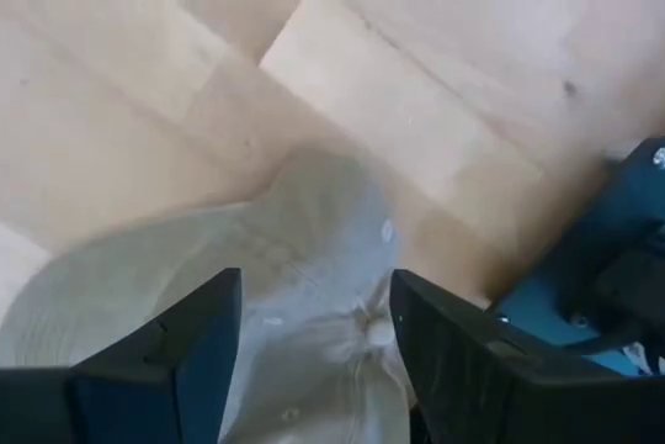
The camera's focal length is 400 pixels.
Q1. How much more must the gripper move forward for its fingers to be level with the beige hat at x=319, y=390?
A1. Close to 6.9 centimeters.

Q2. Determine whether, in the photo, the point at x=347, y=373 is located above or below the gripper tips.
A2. The point at x=347, y=373 appears below the gripper tips in the photo.

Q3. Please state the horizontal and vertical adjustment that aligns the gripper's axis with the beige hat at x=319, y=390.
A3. The gripper should go 0.7 centimeters to the right and 10.2 centimeters down.

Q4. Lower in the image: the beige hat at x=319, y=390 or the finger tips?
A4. The beige hat at x=319, y=390 is lower in the image.

